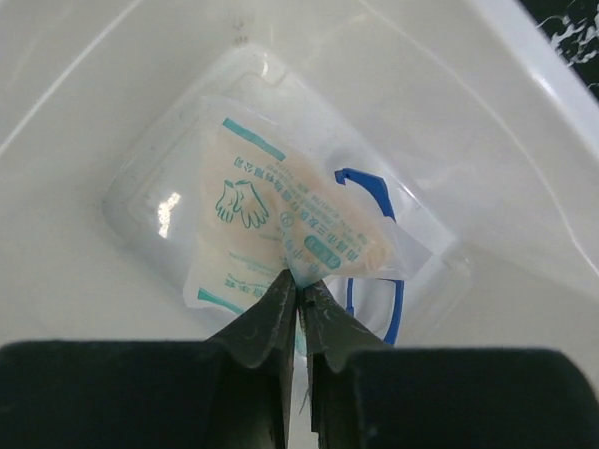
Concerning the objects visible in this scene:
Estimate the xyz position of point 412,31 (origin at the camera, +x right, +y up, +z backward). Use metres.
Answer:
(0.048, 0.082, -0.165)

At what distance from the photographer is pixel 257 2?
0.221m

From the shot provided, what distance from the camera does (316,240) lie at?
132mm

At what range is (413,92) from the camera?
20.2cm

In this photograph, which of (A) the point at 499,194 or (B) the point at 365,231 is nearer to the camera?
(B) the point at 365,231

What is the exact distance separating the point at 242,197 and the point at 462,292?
0.832 feet

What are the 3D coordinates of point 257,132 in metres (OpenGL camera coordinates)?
(-0.015, 0.032, -0.138)

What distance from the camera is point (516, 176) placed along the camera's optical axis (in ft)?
0.643

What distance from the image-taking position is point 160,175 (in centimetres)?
29.3

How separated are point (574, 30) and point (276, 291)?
37.5 centimetres

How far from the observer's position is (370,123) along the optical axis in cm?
27.3

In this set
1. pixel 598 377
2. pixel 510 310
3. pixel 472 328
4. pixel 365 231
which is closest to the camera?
pixel 365 231

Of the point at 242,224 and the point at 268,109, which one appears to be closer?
the point at 242,224

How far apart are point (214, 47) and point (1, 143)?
0.148 meters

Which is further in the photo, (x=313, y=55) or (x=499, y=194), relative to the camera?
(x=313, y=55)

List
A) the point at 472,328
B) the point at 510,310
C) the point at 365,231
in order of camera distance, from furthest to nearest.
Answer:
the point at 472,328
the point at 510,310
the point at 365,231

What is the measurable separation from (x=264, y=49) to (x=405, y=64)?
0.436 feet

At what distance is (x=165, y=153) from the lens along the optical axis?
29.2 centimetres

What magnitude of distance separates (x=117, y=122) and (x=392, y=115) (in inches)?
6.70

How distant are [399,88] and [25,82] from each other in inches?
6.62

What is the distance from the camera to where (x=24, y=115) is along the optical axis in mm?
153

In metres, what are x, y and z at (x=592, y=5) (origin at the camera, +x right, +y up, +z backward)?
(0.252, 0.188, -0.331)

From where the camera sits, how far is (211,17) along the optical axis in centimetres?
21.6
